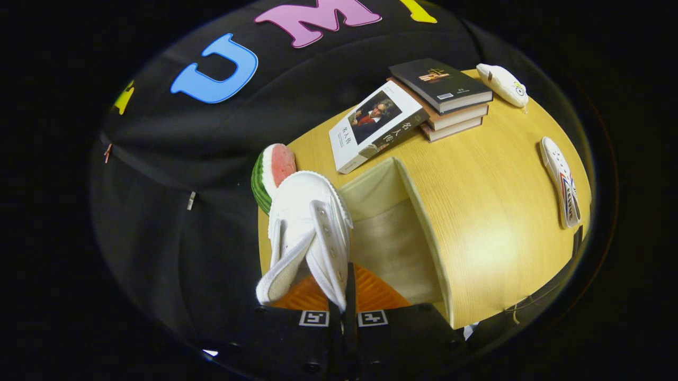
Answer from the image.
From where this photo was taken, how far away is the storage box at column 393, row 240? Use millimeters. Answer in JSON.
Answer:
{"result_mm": 339}
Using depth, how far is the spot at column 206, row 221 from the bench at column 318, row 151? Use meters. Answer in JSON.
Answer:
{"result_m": 0.778}
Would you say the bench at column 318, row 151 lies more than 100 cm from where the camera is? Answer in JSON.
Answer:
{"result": false}
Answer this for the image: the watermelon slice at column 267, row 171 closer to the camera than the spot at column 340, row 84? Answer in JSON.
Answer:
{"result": true}
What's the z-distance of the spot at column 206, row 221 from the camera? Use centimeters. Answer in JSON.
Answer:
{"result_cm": 74.0}
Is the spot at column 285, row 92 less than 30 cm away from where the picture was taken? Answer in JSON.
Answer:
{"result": false}
